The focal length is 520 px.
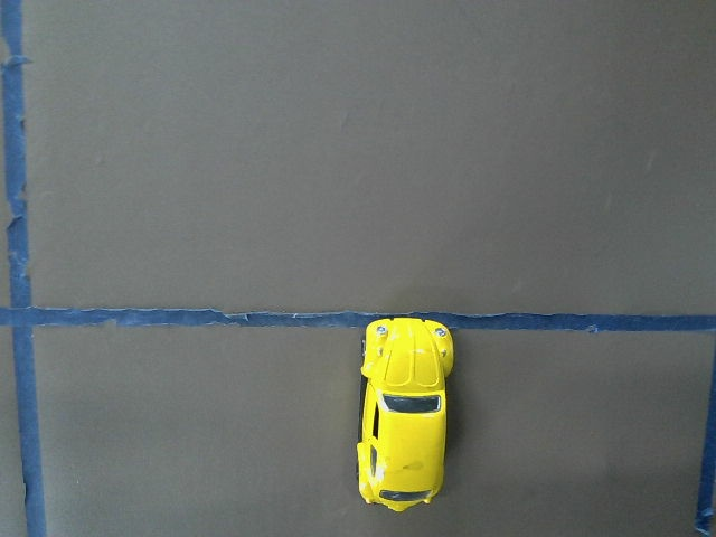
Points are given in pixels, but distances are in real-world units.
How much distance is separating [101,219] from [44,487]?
150mm

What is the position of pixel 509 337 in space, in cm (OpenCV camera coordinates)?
(8.6, 3.7, 29.7)

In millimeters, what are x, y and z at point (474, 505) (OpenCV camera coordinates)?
(69, 138, 308)

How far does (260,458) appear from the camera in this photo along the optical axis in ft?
0.96

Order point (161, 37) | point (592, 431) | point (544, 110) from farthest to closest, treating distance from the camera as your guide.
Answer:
1. point (592, 431)
2. point (544, 110)
3. point (161, 37)

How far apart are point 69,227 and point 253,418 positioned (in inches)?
5.47

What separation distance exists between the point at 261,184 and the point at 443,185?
9.7cm

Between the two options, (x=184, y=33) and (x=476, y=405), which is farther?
(x=476, y=405)

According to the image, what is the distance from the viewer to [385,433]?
25.4 centimetres

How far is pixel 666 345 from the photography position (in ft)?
1.00

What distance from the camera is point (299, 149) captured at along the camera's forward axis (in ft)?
0.89

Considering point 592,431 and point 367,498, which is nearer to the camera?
point 367,498

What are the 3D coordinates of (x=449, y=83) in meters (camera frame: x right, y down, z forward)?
(0.048, -0.099, 0.275)

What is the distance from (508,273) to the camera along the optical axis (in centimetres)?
29.2

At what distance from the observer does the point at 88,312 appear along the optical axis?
0.27m

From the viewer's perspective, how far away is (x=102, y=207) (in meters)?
0.27

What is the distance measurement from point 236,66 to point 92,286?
0.14m

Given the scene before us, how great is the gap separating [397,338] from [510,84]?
14.8cm

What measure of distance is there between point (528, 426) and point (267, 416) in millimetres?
151

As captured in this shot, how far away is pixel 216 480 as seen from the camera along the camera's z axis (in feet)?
0.95

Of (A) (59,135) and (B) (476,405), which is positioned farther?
(B) (476,405)

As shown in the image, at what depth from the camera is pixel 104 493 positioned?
0.936 feet

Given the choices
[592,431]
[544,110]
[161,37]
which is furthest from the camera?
[592,431]
